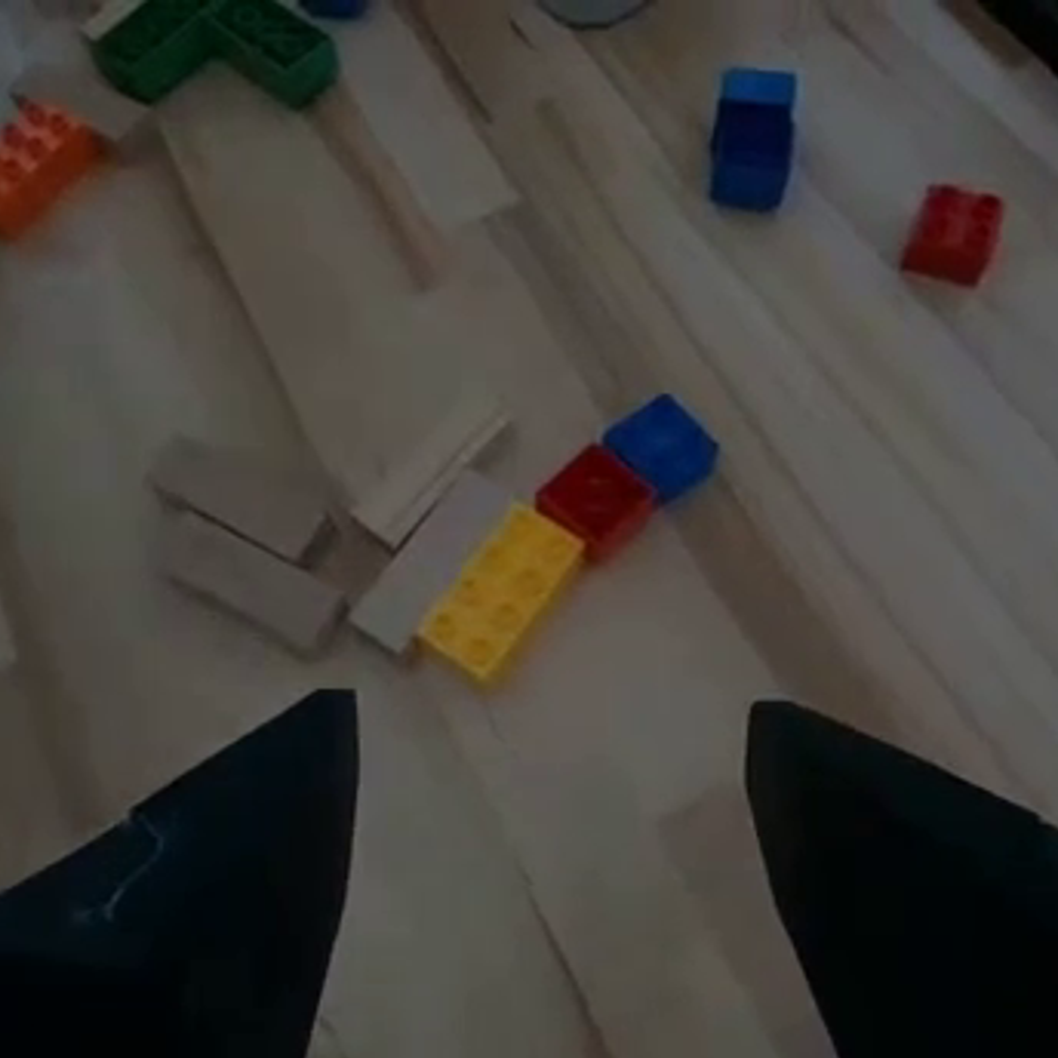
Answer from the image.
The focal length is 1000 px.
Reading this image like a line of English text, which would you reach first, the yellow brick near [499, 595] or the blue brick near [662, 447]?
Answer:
The yellow brick
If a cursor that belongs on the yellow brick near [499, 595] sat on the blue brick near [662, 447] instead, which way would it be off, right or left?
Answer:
Right
